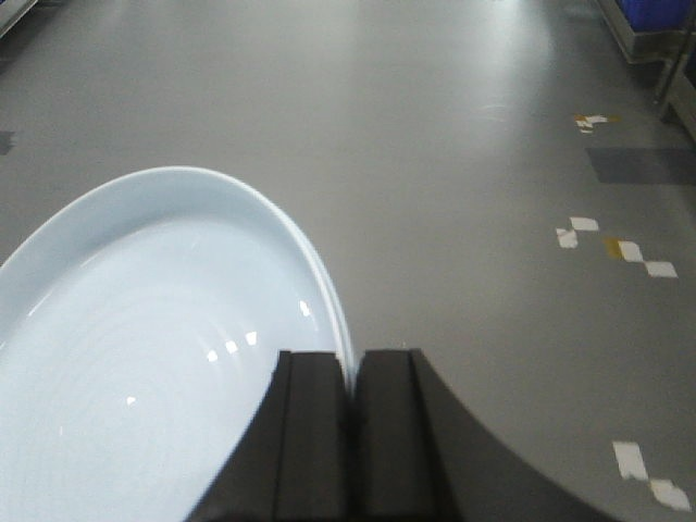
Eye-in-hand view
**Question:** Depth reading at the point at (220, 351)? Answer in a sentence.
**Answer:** The point at (220, 351) lies at roughly 16.7 cm from the camera.

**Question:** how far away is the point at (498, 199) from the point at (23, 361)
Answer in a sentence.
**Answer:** As the crow flies, the point at (23, 361) to the point at (498, 199) is 150.8 cm.

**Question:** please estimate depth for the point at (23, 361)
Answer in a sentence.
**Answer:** The estimated depth of the point at (23, 361) from the camera is 18.7 cm.

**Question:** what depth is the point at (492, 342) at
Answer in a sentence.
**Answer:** The distance between the lens and the point at (492, 342) is 126.3 cm.

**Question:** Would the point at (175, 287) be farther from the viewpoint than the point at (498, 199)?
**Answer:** No

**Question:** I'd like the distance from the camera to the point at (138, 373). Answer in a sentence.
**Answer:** The range from the camera to the point at (138, 373) is 17.3 cm.

